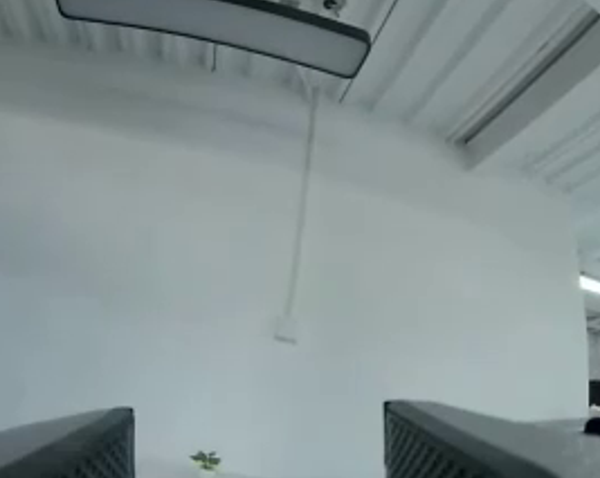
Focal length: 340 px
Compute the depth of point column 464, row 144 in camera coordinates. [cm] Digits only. 196.4
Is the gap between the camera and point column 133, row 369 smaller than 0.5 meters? No.
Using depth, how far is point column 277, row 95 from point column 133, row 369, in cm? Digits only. 146.3
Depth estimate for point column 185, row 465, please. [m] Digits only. 1.021
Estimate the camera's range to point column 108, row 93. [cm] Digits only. 141.3
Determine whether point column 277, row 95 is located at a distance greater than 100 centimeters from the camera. Yes.
